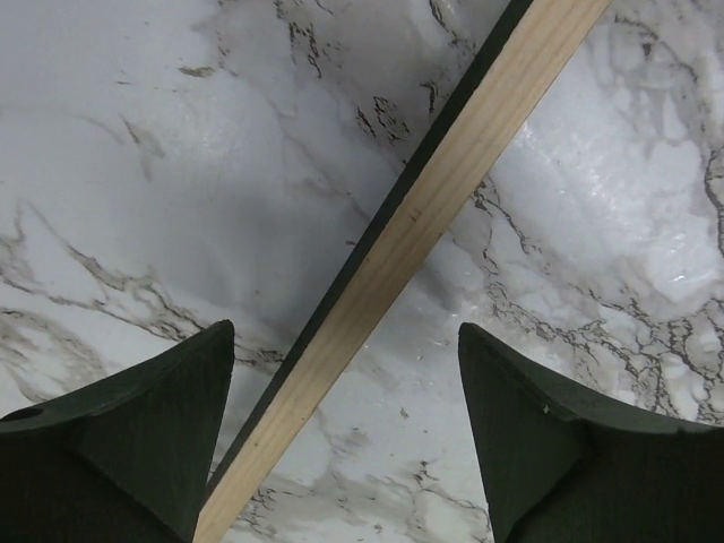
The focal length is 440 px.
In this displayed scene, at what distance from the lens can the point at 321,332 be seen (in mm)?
144

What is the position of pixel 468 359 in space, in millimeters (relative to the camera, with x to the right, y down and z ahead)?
(31, 25, 135)

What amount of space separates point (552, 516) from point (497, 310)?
0.089m

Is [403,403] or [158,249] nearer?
[158,249]

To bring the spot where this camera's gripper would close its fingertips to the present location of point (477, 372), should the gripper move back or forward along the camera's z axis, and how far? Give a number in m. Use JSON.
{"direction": "back", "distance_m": 0.025}

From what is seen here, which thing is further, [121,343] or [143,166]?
[121,343]

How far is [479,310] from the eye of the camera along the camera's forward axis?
0.159 meters

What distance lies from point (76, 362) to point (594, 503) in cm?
18.6

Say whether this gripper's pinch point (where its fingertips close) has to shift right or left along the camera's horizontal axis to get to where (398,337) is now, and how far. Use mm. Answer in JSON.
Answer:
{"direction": "right", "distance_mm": 19}

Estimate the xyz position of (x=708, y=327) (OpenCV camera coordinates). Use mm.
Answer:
(126, 19, 161)

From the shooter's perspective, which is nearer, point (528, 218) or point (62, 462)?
point (62, 462)

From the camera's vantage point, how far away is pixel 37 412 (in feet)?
0.254

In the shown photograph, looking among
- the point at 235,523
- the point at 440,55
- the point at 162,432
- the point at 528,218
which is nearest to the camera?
the point at 162,432

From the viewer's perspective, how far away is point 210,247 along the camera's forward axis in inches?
5.85

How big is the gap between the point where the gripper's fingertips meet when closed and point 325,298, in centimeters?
1.6

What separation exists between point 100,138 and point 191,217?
0.112 ft

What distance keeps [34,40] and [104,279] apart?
75 millimetres

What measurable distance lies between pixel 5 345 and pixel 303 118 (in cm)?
15.0

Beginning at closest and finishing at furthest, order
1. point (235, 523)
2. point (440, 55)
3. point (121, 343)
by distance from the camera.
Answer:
point (440, 55)
point (121, 343)
point (235, 523)

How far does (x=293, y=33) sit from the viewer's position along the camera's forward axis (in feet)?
0.385

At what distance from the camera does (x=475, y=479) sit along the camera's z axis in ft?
0.672

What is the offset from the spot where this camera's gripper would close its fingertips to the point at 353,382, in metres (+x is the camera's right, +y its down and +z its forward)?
(0.002, 0.023, 0.028)

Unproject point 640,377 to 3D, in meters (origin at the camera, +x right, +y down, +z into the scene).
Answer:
(0.109, 0.040, 0.174)

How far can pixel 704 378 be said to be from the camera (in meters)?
0.173

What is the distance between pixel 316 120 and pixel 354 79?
1.6 cm

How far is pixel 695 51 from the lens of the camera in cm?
11.8

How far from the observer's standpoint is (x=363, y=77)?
0.122 meters
